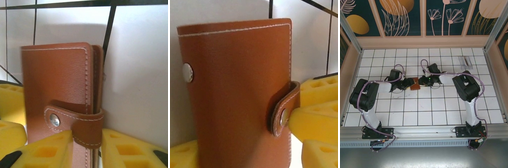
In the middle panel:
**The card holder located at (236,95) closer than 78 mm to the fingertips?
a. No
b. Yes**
b

